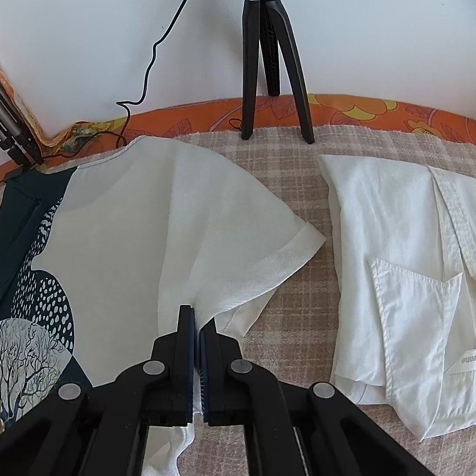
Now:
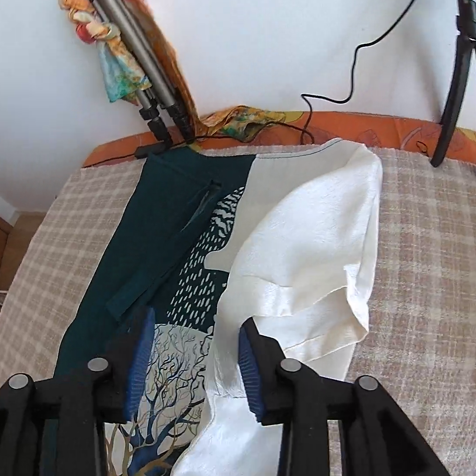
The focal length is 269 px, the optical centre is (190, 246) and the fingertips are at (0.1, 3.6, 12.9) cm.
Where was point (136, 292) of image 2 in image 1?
out of view
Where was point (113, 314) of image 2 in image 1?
out of view
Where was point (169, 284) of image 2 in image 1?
[12, 286]
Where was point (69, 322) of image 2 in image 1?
out of view
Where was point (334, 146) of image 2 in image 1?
[135, 145]
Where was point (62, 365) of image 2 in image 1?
out of view
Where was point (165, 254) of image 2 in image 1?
[7, 262]
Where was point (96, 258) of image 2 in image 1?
out of view
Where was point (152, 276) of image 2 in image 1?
[0, 281]
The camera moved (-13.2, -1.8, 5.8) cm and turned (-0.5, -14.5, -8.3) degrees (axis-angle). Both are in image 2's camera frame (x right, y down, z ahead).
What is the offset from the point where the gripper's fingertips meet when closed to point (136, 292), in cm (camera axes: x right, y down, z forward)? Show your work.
In image 1: out of view, so can't triangulate
Estimated depth ≈ 26.9 cm
Right of the camera ≈ -5.6 cm
Down from the camera ≈ 4.8 cm
Offset = (right, down, depth) − fingertips = (-5.6, 4.8, 26.9) − (0.1, 3.6, 12.9) = (-5.7, 1.2, 14.0) cm
Between the fingers? no
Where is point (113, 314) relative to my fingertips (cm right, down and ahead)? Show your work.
In image 1: out of view, so can't triangulate
Estimated depth ≈ 26.7 cm
Right of the camera ≈ -8.0 cm
Down from the camera ≈ 7.1 cm
Offset = (right, down, depth) − fingertips = (-8.0, 7.1, 26.7) − (0.1, 3.6, 12.9) = (-8.1, 3.5, 13.8) cm
Between the fingers? no
